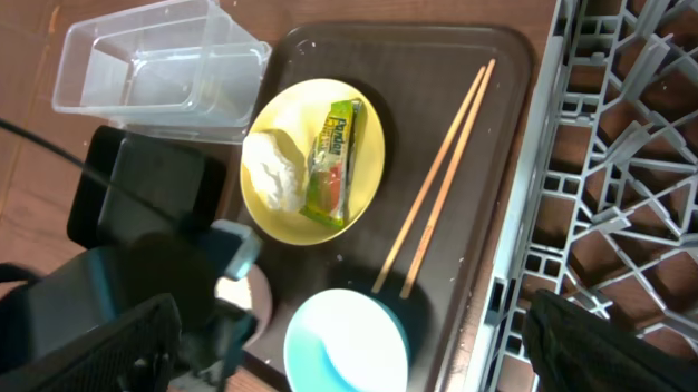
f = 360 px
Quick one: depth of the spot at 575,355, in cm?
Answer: 8 cm.
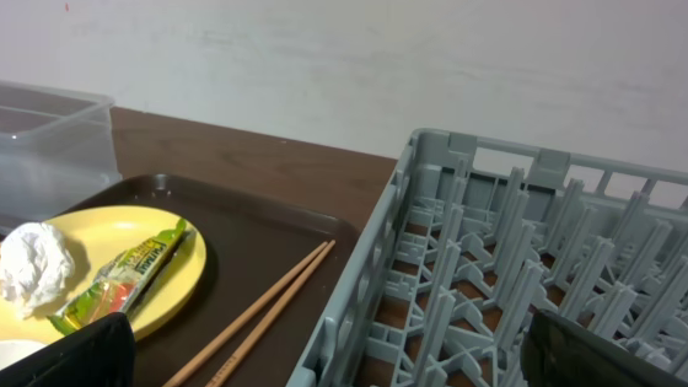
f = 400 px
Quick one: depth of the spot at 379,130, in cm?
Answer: 61 cm.
